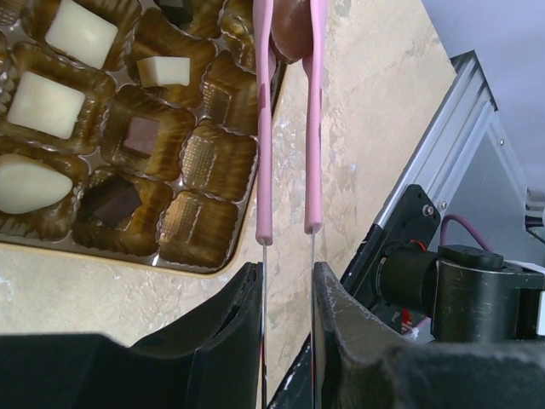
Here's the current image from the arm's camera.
farther from viewpoint the spot at [479, 24] vs the spot at [237, 341] ... spot at [479, 24]
lens-to-spot at [203, 118] distance (m) ... 0.219
depth at the spot at [163, 170] (m) ... 0.213
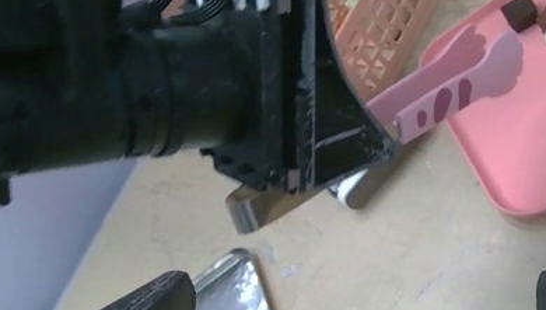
farther from viewpoint the spot at [104, 83] vs the spot at [494, 145] ... spot at [494, 145]
lens-to-spot at [112, 260] distance (m) ... 0.746
depth at the spot at [178, 247] (m) ... 0.675
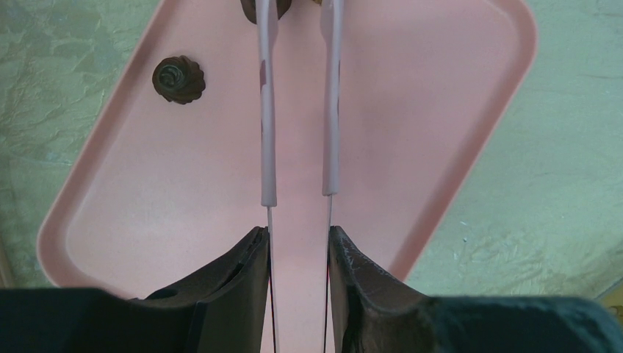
lens-to-spot at [441, 37] distance (m) ... 0.211
depth at the spot at [428, 250] (m) ... 0.232
